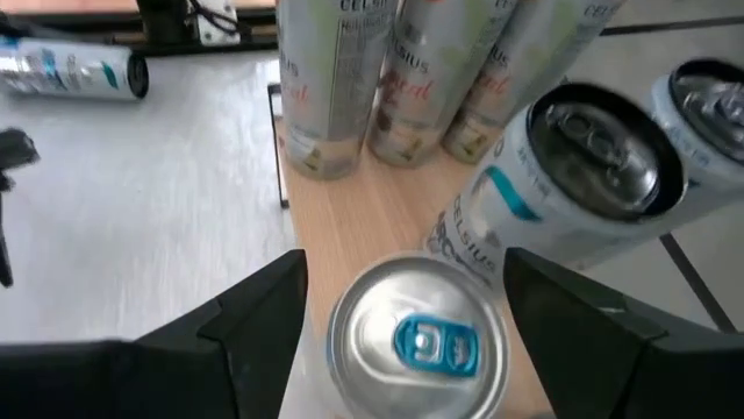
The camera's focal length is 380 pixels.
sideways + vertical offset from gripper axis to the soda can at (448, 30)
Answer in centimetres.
Right: 2.8 cm, then up: 7.2 cm.

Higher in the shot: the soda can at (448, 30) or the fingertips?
The soda can at (448, 30).

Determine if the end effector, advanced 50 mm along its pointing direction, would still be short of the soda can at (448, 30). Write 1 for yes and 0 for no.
1

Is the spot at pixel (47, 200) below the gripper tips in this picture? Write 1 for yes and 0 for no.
0.

